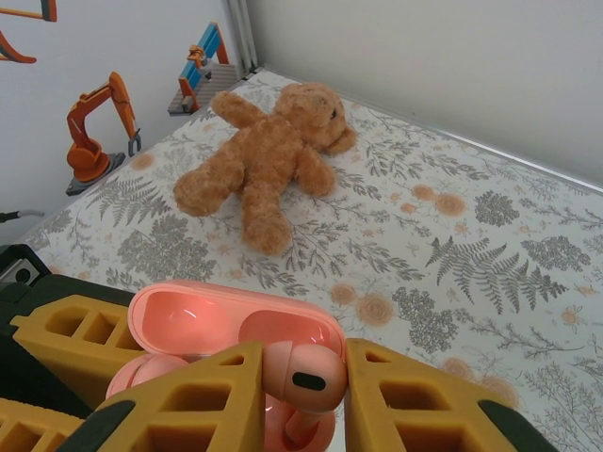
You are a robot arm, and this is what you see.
I want to know how far the brown teddy bear at pixel (273, 160) is from the camera. Tell me briefly.
Answer: The brown teddy bear at pixel (273, 160) is at a depth of 0.519 m.
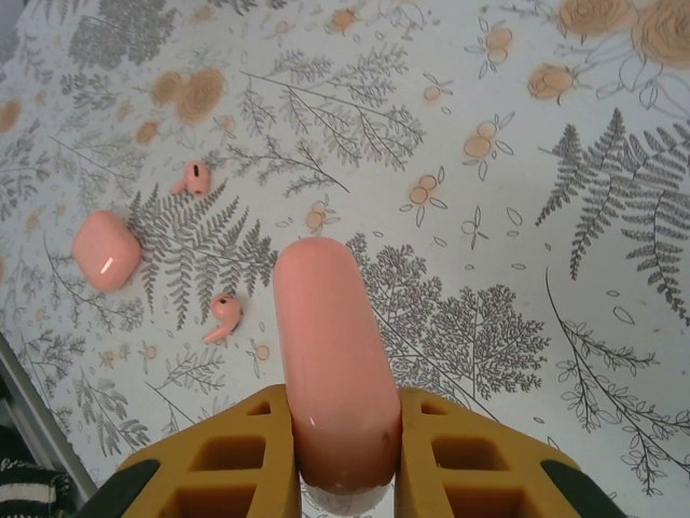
I want to know how far the case at pixel (329, 356) is from the camera. Tell me briefly.
Answer: The case at pixel (329, 356) is at a depth of 0.080 m.
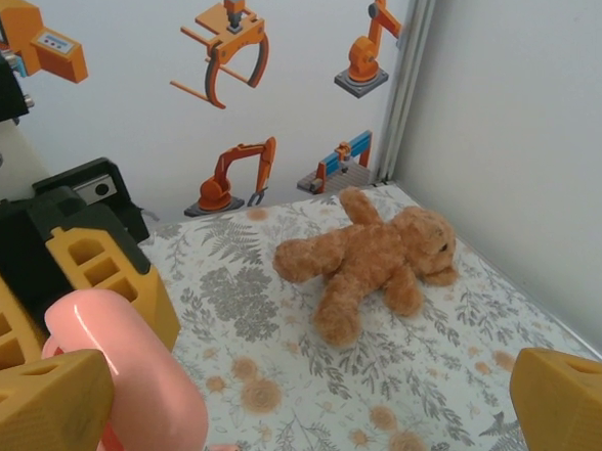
I want to know how far the case at pixel (134, 377) is from the camera. Tell me briefly.
Answer: The case at pixel (134, 377) is at a depth of 0.104 m.
